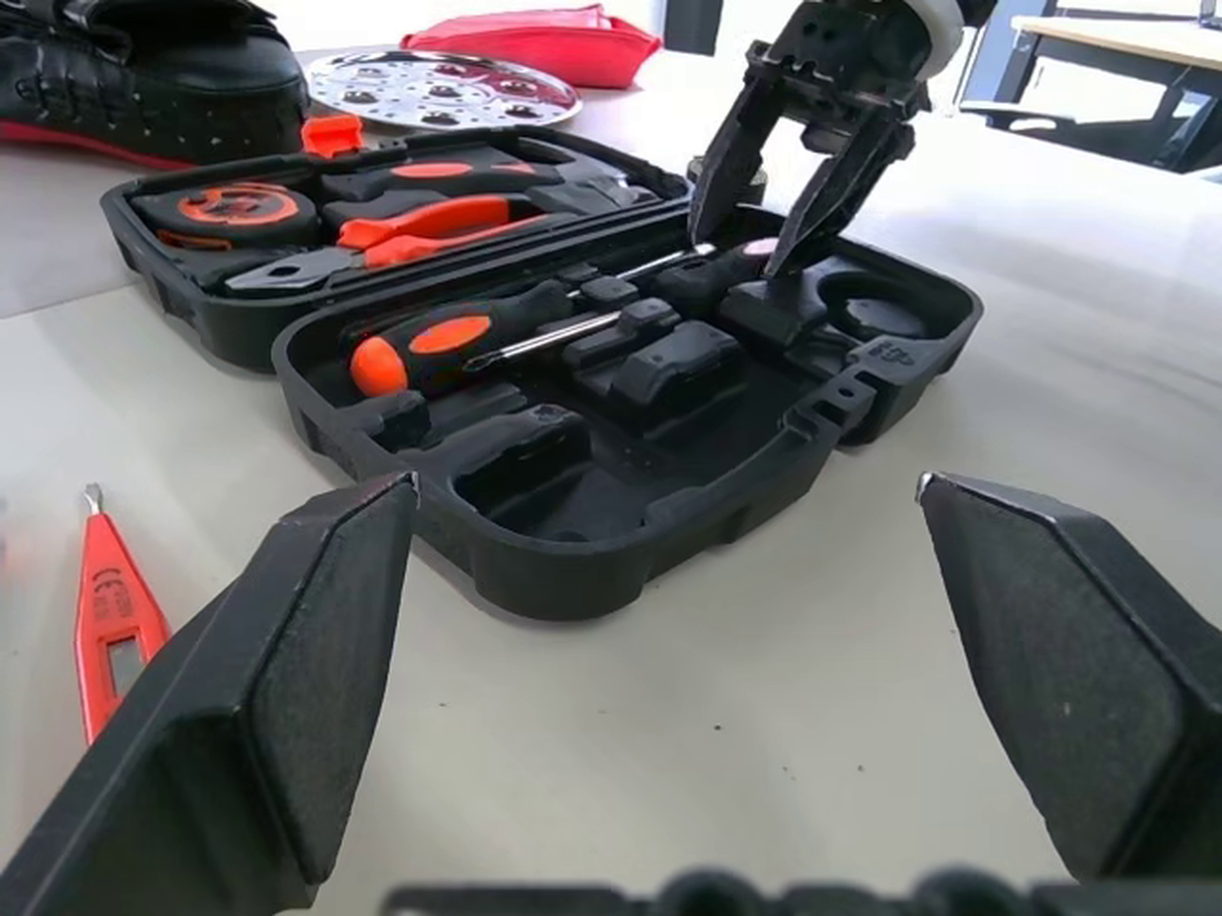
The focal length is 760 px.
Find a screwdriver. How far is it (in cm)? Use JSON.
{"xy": [121, 621], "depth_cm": 16.6}
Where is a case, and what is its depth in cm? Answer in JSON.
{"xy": [583, 466], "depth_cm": 23.0}
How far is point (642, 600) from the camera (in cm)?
19.8
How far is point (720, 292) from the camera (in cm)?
29.9
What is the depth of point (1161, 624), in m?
0.06
